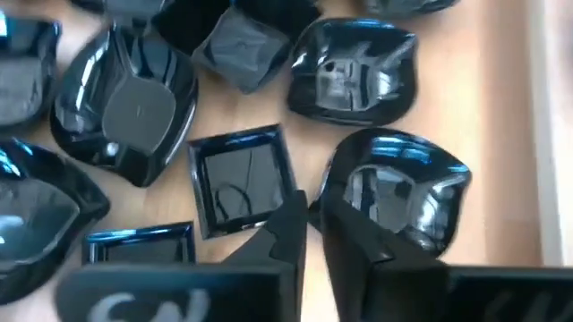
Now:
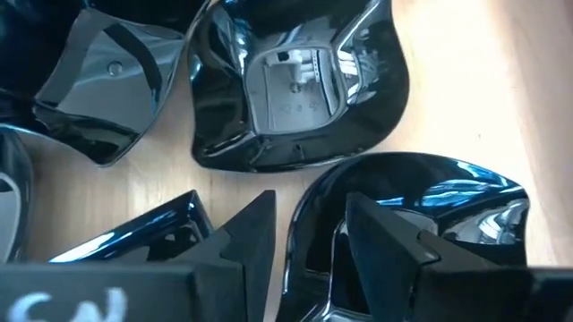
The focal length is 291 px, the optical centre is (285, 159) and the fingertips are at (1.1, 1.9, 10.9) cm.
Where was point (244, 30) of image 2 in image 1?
[328, 44]
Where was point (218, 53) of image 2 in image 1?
[311, 53]
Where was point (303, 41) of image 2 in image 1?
[358, 58]
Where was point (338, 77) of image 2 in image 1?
[374, 83]
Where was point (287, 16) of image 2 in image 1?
[352, 41]
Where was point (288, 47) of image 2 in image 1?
[348, 60]
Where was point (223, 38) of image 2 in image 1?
[317, 47]
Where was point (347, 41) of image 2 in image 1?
[386, 66]
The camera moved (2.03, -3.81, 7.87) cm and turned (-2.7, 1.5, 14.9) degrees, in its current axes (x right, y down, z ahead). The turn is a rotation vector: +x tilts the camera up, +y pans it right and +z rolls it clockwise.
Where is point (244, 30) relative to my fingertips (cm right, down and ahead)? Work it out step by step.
In image 1: (328, 44)
Lens distortion: small
Without the rotation = (328, 44) rotated by (2.7, -1.5, -14.9) degrees = (288, 22)
Parallax in x = 288 - 244 = 44 px
Pixels from centre = 288 - 285 = 3 px
Depth = (focal length × move right - pixels from centre × move ahead) / parallax = (291 × 2.03 - 3 × 7.87) / 44 = (590.73 - 23.61) / 44 = 567.12 / 44 = 12.9 cm
Right of the camera = (x - centre x) × depth / focal length = (244 - 285) × 12.9 / 291 = -1.8 cm
Down from the camera = (y - centre y) × depth / focal length = (30 - 159) × 12.9 / 291 = -5.7 cm
From the fingertips = (right, down, depth) - fingertips = (-1.8, -5.7, 12.9) - (1.1, 1.9, 10.9) = (-2.9, -7.6, 2.0) cm
Between the fingers? no
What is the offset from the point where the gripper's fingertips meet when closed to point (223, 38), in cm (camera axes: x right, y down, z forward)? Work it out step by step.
In image 1: (317, 47)
Lens distortion: small
Without the rotation = (317, 47) rotated by (2.7, -1.5, -14.9) degrees = (278, 28)
Parallax in x = 278 - 223 = 55 px
Pixels from centre = 278 - 285 = -7 px
Depth = (focal length × move right - pixels from centre × move ahead) / parallax = (291 × 2.03 - (-7) × 7.87) / 55 = (590.73 - (-55.09)) / 55 = 645.82 / 55 = 11.7 cm
Right of the camera = (x - centre x) × depth / focal length = (223 - 285) × 11.7 / 291 = -2.5 cm
Down from the camera = (y - centre y) × depth / focal length = (38 - 159) × 11.7 / 291 = -4.9 cm
From the fingertips = (right, down, depth) - fingertips = (-2.5, -4.9, 11.7) - (1.1, 1.9, 10.9) = (-3.6, -6.8, 0.8) cm
Between the fingers? no
